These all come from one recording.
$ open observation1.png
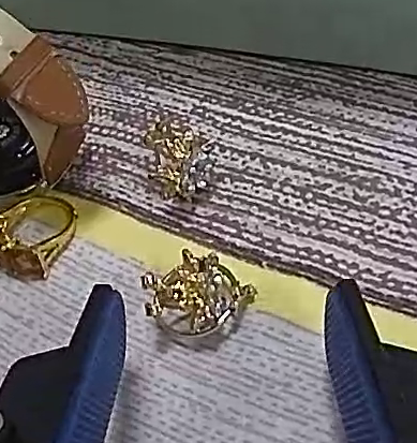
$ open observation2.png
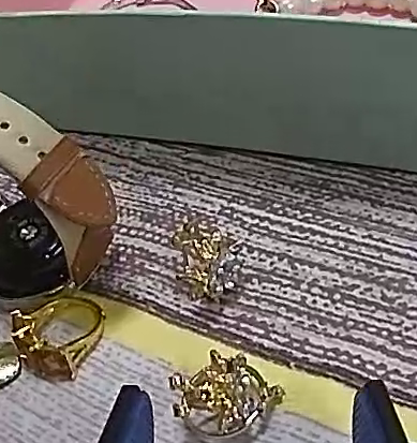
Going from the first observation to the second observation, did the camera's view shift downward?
No.
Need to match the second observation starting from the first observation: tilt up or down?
Up.
